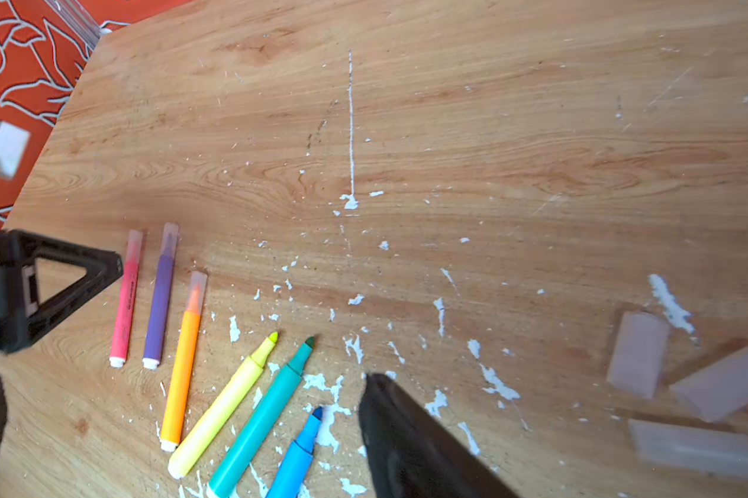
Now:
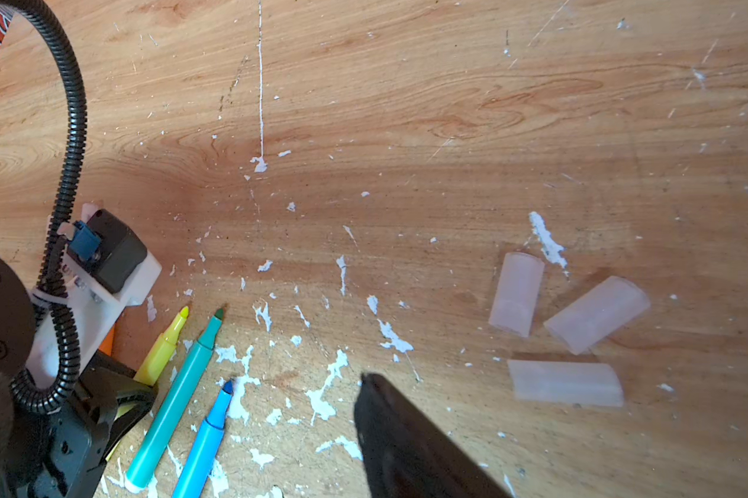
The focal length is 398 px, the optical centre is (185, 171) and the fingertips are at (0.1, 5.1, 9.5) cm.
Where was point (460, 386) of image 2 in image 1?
[574, 440]
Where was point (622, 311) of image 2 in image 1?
out of view
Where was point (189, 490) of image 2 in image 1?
out of view
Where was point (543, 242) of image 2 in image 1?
[666, 306]
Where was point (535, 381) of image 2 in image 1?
[661, 444]
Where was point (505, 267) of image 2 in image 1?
[624, 327]
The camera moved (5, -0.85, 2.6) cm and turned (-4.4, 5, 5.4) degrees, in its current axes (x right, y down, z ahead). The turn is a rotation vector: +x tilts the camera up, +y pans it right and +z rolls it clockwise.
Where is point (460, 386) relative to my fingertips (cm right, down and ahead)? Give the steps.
In image 1: (574, 440)
Lens distortion: small
Without the rotation = (574, 440) rotated by (4.4, -5, -5.4) degrees = (516, 348)
Shift in x = 516 − 460 = 56 px
Pixels from centre = 516 − 185 = 331 px
Depth = (focal length × move right − pixels from centre × move ahead) / shift = (398 × 5 − 331 × 2.6) / 56 = (1990 − 860.6) / 56 = 1129.4 / 56 = 20.2 cm
Right of the camera ≈ 14.0 cm
Down from the camera ≈ 10.2 cm
Offset = (right, down, depth) − fingertips = (14.0, 10.2, 20.2) − (0.1, 5.1, 9.5) = (13.9, 5.1, 10.7) cm
Is that point where the fingertips would close? no
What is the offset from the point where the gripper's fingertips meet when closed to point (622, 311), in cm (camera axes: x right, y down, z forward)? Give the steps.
In image 1: out of view, so can't triangulate
Depth ≈ 17.6 cm
Right of the camera ≈ 19.4 cm
Down from the camera ≈ 5.8 cm
Offset = (right, down, depth) − fingertips = (19.4, 5.8, 17.6) − (0.1, 5.1, 9.5) = (19.3, 0.7, 8.1) cm
Is that point where the fingertips would close? no
